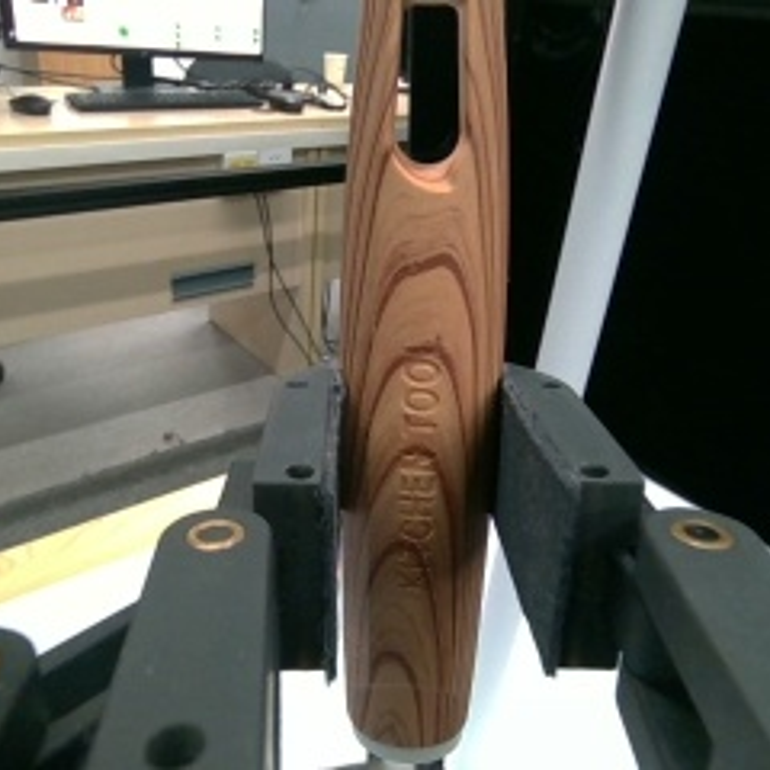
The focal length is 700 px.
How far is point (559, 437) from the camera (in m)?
0.084
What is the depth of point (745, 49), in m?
1.003
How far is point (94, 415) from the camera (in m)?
1.749
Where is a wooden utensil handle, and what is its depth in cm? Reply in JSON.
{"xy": [425, 267], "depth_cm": 9.1}
